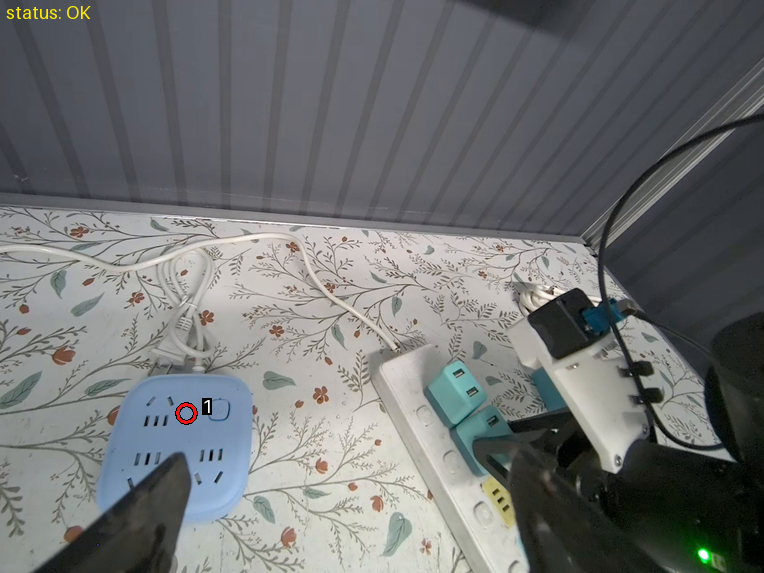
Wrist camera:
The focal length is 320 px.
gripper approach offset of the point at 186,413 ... 0.125 m.
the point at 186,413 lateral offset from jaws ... 0.125 m to the left.
